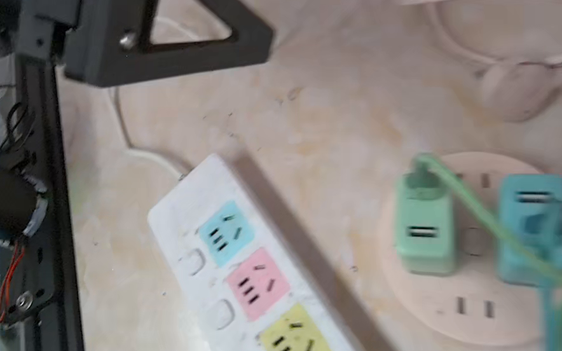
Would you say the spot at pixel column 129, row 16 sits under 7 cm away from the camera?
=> no
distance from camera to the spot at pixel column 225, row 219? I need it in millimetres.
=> approx. 307 mm
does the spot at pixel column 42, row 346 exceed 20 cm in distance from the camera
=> yes
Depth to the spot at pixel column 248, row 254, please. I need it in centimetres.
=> approx. 29.2 cm
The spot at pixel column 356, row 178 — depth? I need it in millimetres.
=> approx. 318 mm
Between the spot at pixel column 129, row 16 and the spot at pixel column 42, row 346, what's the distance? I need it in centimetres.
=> approx. 31.9 cm
